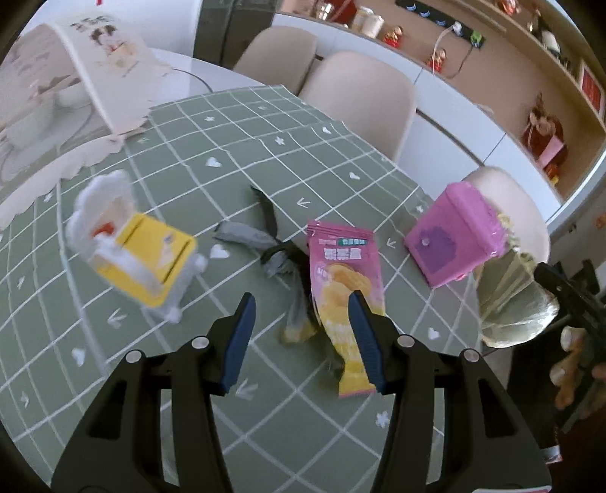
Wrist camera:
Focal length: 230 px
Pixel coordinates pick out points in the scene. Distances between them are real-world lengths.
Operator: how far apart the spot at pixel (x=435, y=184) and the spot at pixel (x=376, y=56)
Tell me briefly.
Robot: Best guess: 0.616 m.
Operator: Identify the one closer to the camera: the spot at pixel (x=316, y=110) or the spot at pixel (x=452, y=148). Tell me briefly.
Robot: The spot at pixel (x=316, y=110) is closer.
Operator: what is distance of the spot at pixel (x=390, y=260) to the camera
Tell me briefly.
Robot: That's 0.225 m.
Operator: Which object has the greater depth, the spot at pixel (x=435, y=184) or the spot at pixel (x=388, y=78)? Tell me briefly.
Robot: That would be the spot at pixel (x=435, y=184).
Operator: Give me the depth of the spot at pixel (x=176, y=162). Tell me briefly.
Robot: Depth: 0.212 m.
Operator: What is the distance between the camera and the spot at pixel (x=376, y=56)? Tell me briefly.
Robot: 0.707 m, roughly.
